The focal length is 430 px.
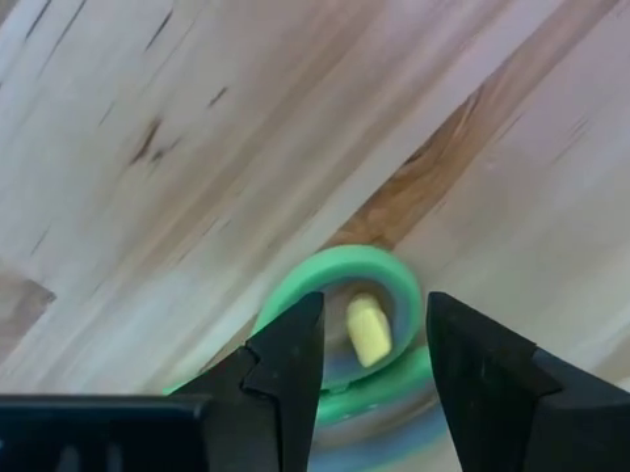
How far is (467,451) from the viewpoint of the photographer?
79 millimetres

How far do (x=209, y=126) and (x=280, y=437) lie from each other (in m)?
0.078

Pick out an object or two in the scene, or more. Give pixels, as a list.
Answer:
- green ring [410,283]

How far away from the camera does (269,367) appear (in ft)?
0.219

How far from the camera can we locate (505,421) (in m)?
0.064

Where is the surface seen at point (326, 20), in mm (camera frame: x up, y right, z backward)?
(52, 3, -102)

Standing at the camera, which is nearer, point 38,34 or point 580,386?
point 580,386

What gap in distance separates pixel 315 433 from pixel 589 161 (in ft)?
0.395

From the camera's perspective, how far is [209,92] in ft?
0.351

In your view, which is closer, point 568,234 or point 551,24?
point 551,24

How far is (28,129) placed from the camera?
0.110 m

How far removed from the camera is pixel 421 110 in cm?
11.0

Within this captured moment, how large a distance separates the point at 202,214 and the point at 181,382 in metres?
0.058

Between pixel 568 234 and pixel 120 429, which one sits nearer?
pixel 120 429

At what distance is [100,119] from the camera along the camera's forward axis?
109 mm

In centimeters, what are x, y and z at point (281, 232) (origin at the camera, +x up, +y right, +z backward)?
(0.1, -0.9, -12.1)

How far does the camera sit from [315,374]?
0.088 m

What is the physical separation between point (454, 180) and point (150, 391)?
4.54 inches
